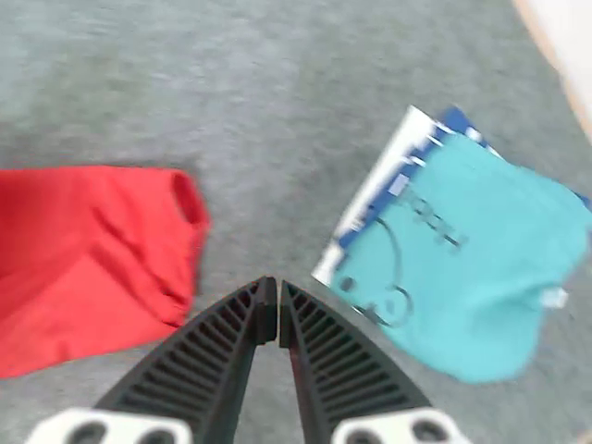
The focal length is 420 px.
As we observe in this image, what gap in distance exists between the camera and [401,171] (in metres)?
0.34

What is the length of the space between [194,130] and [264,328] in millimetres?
258

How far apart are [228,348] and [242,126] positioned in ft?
0.91

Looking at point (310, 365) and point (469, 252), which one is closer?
point (310, 365)

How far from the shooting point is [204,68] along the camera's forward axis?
356 millimetres

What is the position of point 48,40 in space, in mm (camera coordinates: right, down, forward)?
(-209, -148, 339)

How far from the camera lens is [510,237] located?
12.08 inches

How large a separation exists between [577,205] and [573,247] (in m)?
0.03

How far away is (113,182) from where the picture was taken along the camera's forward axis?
0.30 meters

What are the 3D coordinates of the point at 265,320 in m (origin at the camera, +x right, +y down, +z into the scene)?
(-0.012, 0.029, 0.123)

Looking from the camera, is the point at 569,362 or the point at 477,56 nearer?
the point at 569,362

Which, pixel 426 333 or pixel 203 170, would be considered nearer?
pixel 426 333

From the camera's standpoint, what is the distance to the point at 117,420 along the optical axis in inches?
2.82

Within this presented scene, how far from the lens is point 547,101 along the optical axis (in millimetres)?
403

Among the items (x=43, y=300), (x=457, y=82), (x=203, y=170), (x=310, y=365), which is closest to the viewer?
(x=310, y=365)

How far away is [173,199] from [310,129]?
5.39 inches

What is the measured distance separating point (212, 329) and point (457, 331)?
228 mm

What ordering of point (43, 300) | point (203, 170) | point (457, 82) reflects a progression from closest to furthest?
point (43, 300) < point (203, 170) < point (457, 82)

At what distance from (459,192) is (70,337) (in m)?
0.29

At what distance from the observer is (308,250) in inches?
13.36

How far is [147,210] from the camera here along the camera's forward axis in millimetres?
289

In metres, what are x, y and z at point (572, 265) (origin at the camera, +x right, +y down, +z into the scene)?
(0.199, 0.032, 0.311)

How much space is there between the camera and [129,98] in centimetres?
34.1
